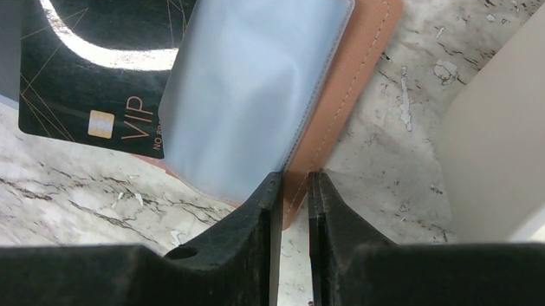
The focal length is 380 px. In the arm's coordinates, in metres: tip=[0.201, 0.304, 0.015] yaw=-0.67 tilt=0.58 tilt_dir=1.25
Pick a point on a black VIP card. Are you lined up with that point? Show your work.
Black VIP card: at (100, 40)
Spot straight below the gripper: (297, 179)
Offset right in the picture ≈ -0.067 m
Offset up in the picture ≈ 0.054 m
Picture right, in the arm's axes = (cos(yaw), sin(yaw)) = (cos(-0.67), sin(-0.67)) = (0.784, -0.621)
Picture up, in the arm's axes = (-sin(yaw), cos(yaw)) = (0.621, 0.784)
Move = offset right × picture right + offset up × picture up = -0.067 × (0.784, -0.621) + 0.054 × (0.621, 0.784) = (-0.019, 0.084) m
Target = tip + move = (0.201, 0.304) + (-0.019, 0.084) = (0.182, 0.388) m
Length of the move = √((-0.019)² + 0.084²) = 0.086 m
Lined up (within 0.02 m)? 0.086 ≥ 0.02, so no
